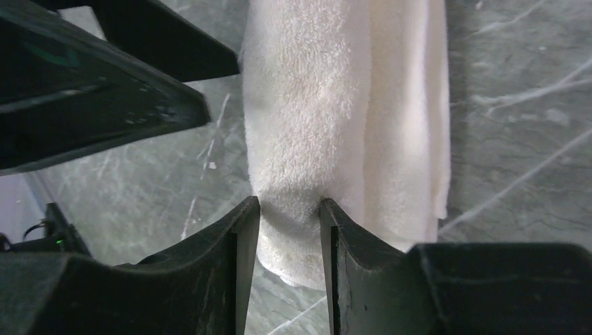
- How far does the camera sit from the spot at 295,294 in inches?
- about 8.5 inches
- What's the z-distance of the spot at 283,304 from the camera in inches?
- about 8.8 inches
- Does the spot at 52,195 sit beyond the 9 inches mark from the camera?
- yes
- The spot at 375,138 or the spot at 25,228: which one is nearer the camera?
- the spot at 375,138
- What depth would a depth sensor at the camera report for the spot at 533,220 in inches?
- about 5.3 inches
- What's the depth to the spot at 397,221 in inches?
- about 6.1 inches
